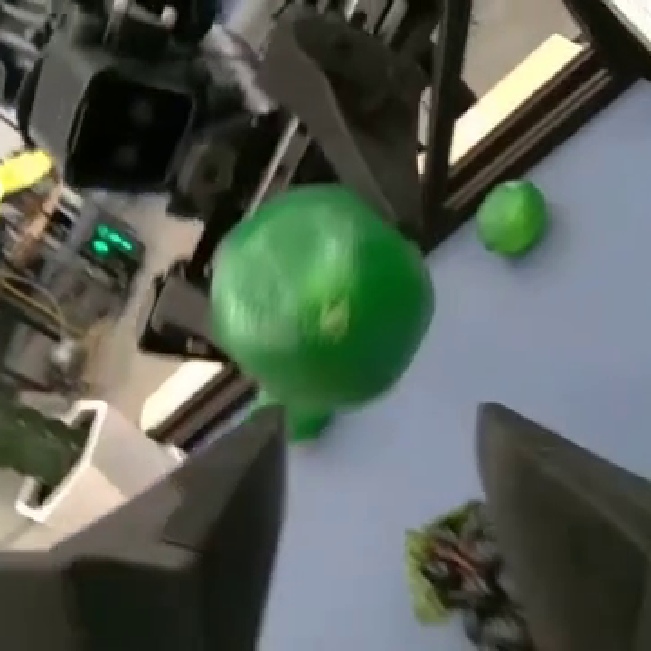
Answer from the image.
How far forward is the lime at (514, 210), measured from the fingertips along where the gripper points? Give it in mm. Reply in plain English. The along-axis distance from the fingertips to the lime at (514, 210) works out to 375 millimetres.
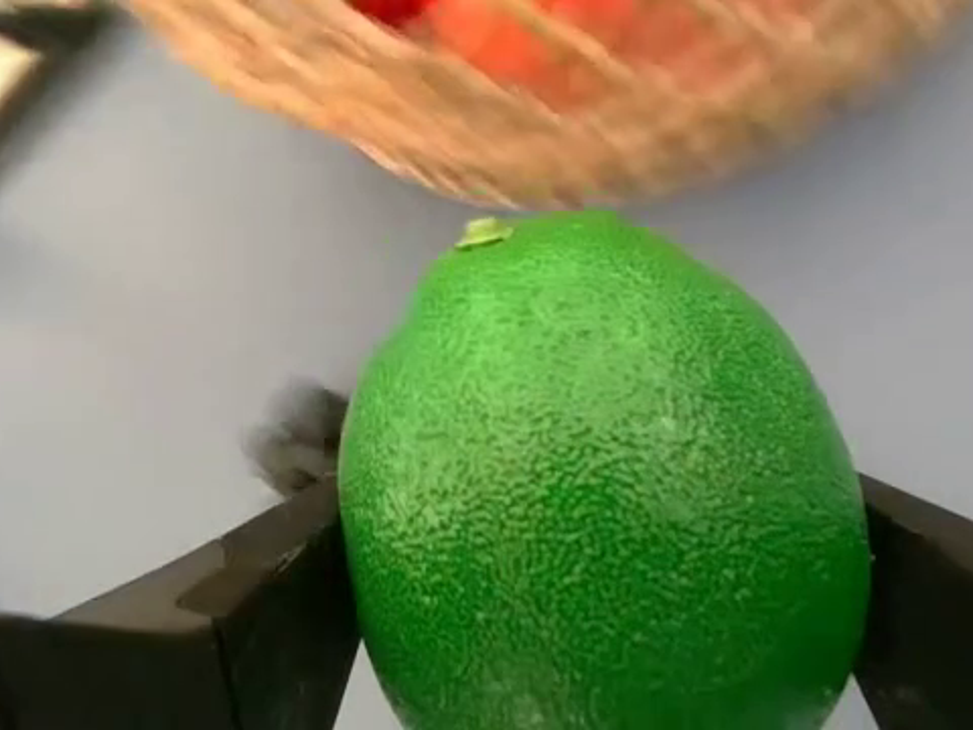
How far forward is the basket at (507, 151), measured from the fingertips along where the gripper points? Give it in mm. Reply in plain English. The along-axis distance from the fingertips to the basket at (507, 151) works out to 108 millimetres.
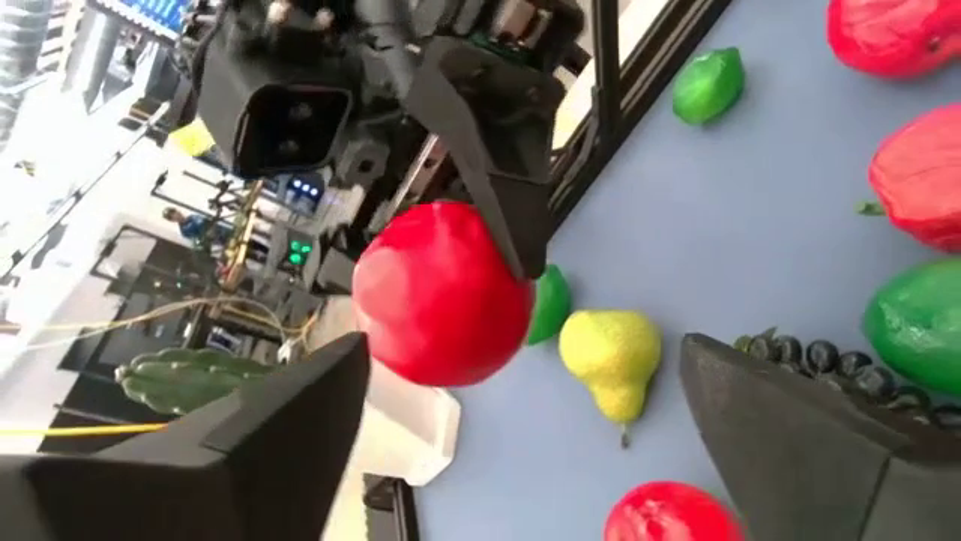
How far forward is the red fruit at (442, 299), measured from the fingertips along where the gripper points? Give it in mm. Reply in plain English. The along-axis distance from the fingertips to the red fruit at (442, 299) works out to 45 millimetres.
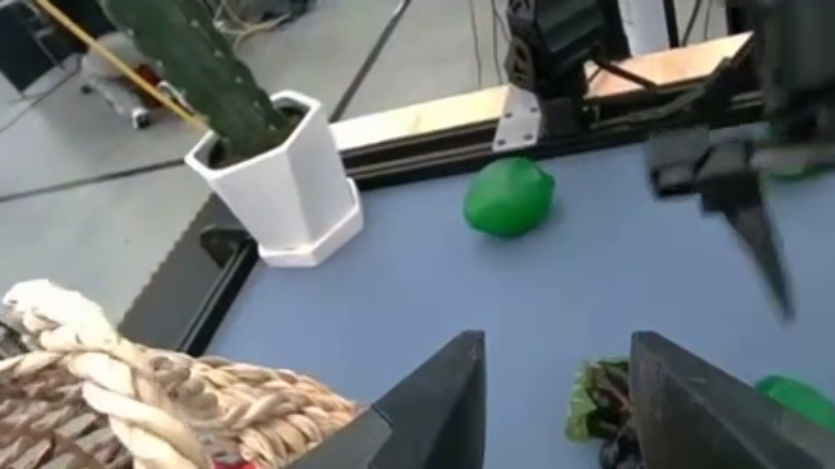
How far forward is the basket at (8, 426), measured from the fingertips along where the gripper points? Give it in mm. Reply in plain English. The along-axis distance from the fingertips to the basket at (8, 426) works out to 147 millimetres.
